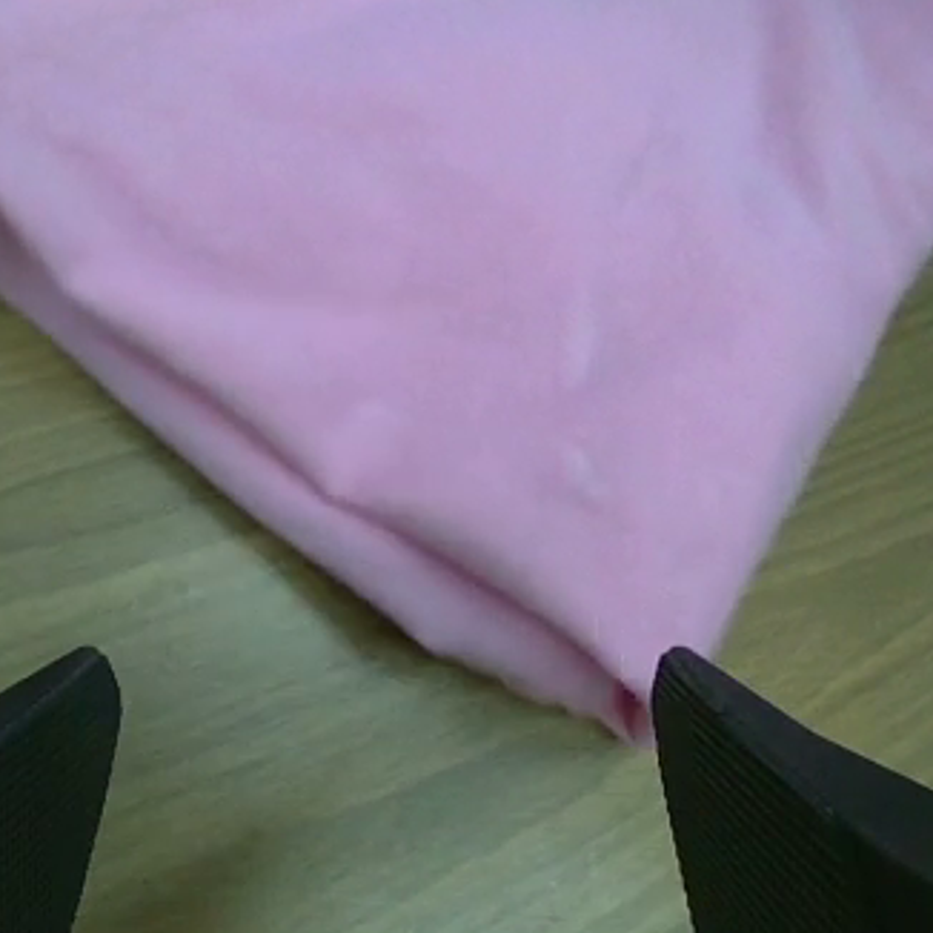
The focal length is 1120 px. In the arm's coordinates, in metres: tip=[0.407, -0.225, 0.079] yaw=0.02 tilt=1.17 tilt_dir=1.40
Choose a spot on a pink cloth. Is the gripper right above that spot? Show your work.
Pink cloth: pixel (485, 196)
Where the gripper would land: (250, 714)
Offset right in the picture ≈ 0.031 m
Offset up in the picture ≈ 0.092 m
Picture right, in the arm's axes = (cos(yaw), sin(yaw)) = (cos(0.02), sin(0.02)) = (1.000, 0.020)
Picture up, in the arm's axes = (-sin(yaw), cos(yaw)) = (-0.020, 1.000)
Move = offset right × picture right + offset up × picture up = 0.031 × (1.000, 0.020) + 0.092 × (-0.020, 1.000) = (0.029, 0.093) m
Target = tip + move = (0.407, -0.225) + (0.029, 0.093) = (0.436, -0.132) m
Length of the move = √(0.029² + 0.093²) = 0.097 m
Lined up (within 0.02 m)? 0.097 ≥ 0.02, so no
